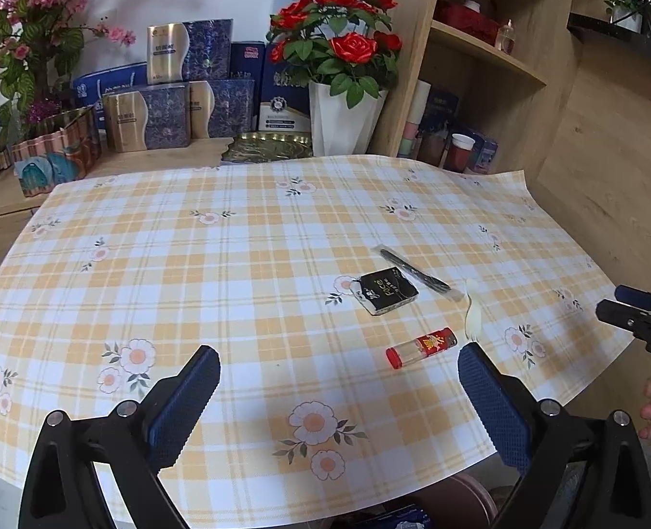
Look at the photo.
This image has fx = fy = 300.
Depth to the table at (242,254), please.
35.8 cm
Compute the depth of the small black packet at (388,291) in camera coordinates.
32.4 cm
is the red tube at (421,347) more distant from the lens than pixel (340,491)
yes
How far away from the viewer does the wrapped black fork at (414,270) sit?
37.4 cm
Estimate the camera's range to the cream plastic fork at (473,314).
33.3 cm
